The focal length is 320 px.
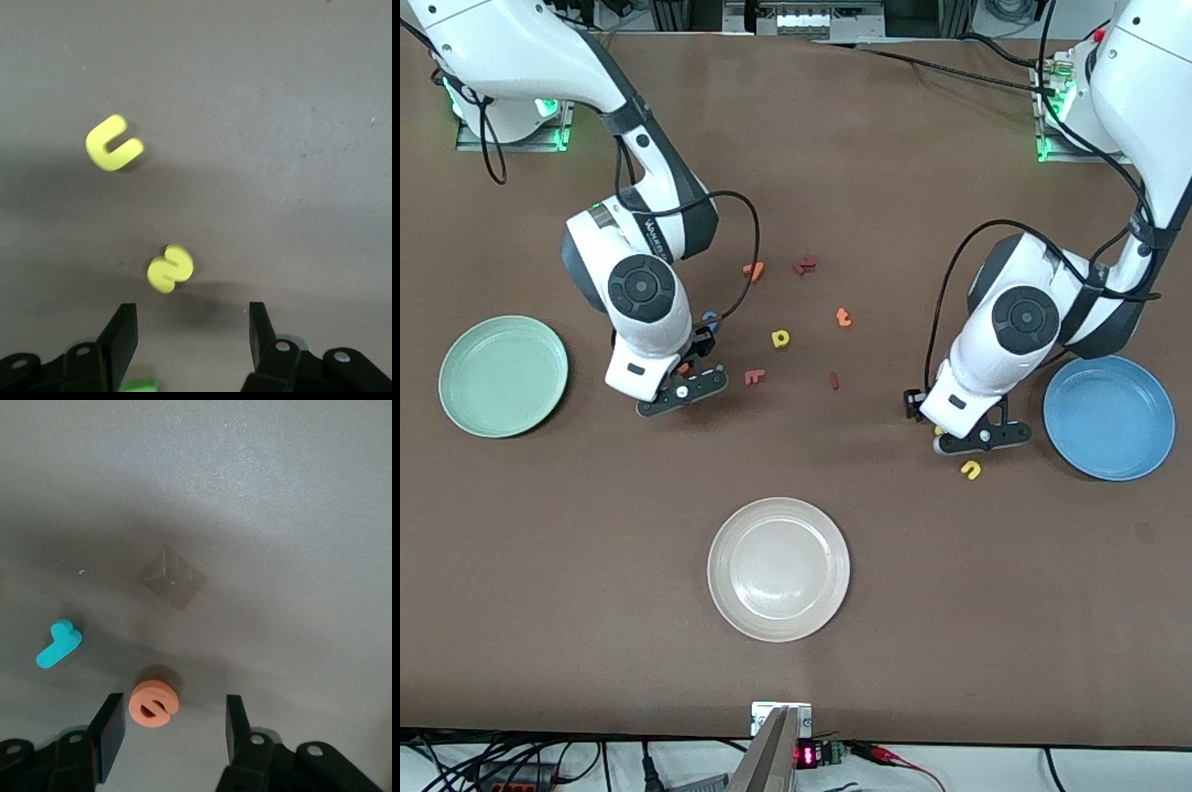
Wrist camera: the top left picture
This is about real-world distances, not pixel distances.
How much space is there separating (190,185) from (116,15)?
0.312 feet

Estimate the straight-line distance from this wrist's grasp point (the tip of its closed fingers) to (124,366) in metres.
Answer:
0.041

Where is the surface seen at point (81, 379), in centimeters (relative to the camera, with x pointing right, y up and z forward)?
(-3.3, -5.3, 9.2)

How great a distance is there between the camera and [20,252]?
179 millimetres

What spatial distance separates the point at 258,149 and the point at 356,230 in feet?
0.255

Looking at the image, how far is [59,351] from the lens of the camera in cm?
18.9

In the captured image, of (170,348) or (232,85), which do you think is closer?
(232,85)

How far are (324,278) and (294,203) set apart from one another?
52 mm

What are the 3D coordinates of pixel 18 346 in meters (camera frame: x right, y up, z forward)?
(-0.103, -0.088, 0.187)

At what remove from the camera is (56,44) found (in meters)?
0.165

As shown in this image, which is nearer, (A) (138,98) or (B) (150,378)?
(A) (138,98)

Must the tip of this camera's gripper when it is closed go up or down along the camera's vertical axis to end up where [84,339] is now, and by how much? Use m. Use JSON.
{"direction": "down", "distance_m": 0.020}

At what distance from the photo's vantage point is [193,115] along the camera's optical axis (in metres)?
0.172

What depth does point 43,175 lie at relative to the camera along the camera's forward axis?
174mm

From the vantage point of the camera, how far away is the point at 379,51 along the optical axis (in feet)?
0.559

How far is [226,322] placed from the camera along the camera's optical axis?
19.0 centimetres

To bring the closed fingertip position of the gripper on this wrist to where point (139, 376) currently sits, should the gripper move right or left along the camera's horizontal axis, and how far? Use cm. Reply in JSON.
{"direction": "left", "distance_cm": 3.3}

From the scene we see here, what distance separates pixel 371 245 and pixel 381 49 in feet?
0.371

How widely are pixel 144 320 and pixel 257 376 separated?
0.112m

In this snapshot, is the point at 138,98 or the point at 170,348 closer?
the point at 138,98

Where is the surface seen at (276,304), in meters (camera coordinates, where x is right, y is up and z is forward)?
(0.049, -0.066, 0.190)

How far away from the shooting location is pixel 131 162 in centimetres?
17.5

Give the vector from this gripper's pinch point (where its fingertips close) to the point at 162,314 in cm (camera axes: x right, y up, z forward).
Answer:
(-1.8, -0.6, 2.4)

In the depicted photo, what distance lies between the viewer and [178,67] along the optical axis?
168mm

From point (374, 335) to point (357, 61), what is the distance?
0.168 meters
